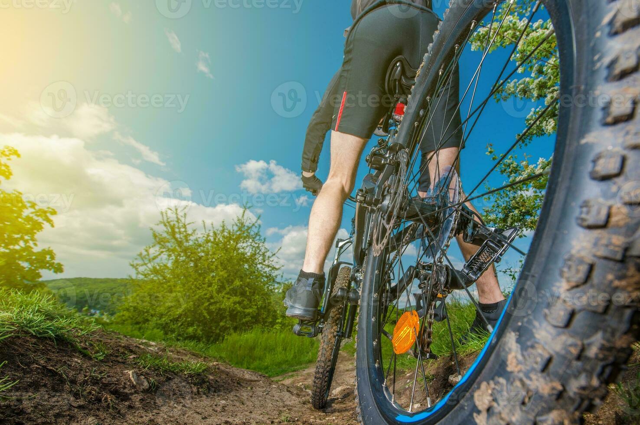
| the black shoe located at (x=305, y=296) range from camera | 112.7 cm |
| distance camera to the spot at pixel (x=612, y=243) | 46.6 cm |
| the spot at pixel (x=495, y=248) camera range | 80.9 cm |
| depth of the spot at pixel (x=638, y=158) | 46.6 cm |
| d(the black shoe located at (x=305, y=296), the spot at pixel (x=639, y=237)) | 81.4 cm |
